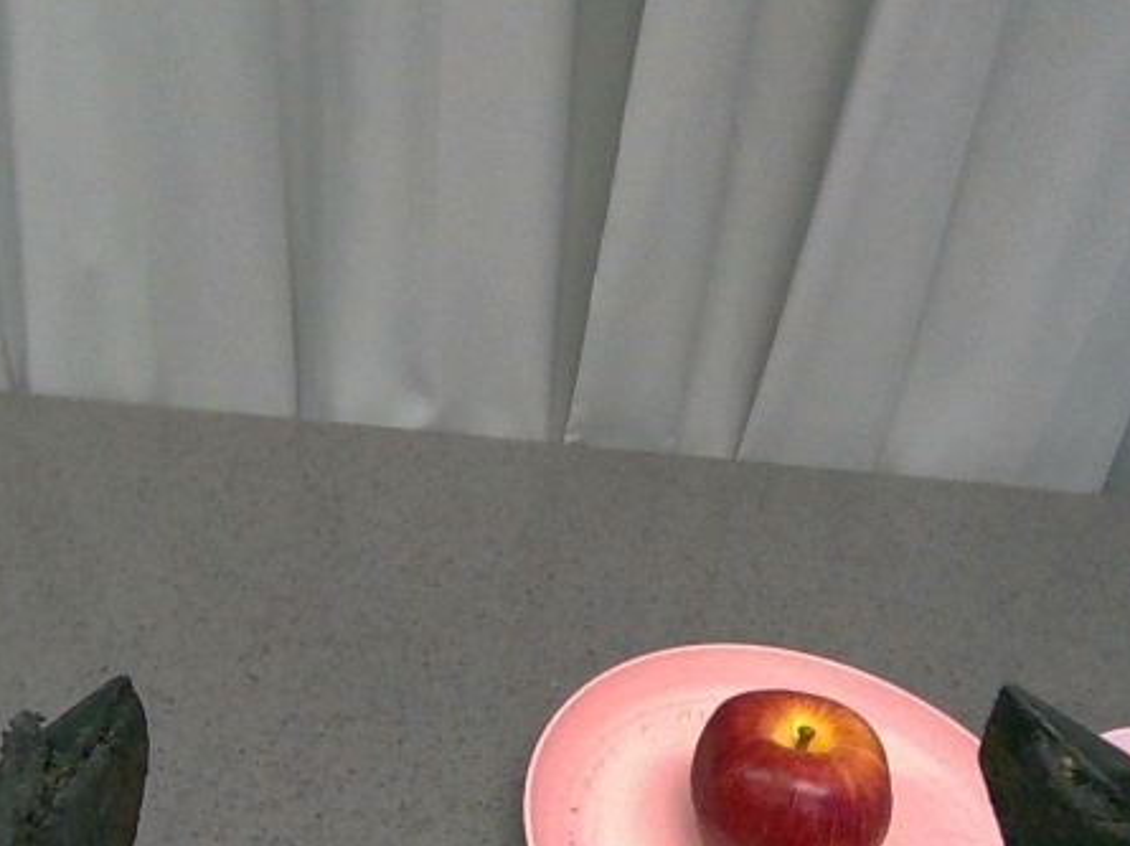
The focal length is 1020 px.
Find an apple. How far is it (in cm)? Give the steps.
Pixel: (793, 771)
Endpoints: (691, 796), (892, 796)
Apparent size = 892 - 691 = 201 px
Physical size ~ 7.5 cm
Distance = focal length * physical size / apparent size = 1020 * 7.5 / 201 = 38.1 cm
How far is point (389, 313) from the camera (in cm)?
71.2
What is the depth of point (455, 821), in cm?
44.4
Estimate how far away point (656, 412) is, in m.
0.73
